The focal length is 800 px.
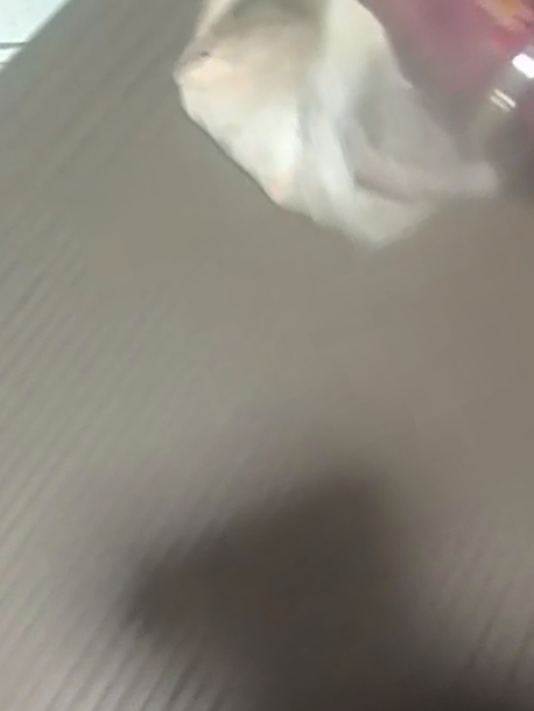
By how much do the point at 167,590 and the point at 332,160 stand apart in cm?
20.2

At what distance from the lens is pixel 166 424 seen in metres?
0.35

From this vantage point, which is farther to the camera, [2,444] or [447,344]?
[447,344]

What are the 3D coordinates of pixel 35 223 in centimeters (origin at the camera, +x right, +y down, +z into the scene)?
(-11.4, -6.5, 38.5)

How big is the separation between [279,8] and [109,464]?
0.800ft

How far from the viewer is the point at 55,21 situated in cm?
43.7

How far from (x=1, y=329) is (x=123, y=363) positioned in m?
0.06

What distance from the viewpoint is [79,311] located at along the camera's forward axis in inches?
14.58

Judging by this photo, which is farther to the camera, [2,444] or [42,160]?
[42,160]

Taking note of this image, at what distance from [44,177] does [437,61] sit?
19.6 centimetres

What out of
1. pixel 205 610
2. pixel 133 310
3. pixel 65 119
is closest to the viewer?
pixel 205 610

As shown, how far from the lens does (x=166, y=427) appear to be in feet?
1.15

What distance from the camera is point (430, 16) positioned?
1.128ft

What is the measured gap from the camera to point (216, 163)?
15.79 inches

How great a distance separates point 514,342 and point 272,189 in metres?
0.14

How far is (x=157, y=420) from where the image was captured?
13.87 inches

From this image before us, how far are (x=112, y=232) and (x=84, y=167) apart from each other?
4.2 cm

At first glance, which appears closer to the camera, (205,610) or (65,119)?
(205,610)

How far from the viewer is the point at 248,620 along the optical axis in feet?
1.10

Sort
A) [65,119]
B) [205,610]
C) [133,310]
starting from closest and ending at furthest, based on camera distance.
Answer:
[205,610], [133,310], [65,119]

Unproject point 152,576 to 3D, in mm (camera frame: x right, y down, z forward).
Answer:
(-48, 92, 335)

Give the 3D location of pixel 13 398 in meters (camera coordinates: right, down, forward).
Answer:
(-0.113, 0.019, 0.350)

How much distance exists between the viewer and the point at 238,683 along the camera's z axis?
33.2cm
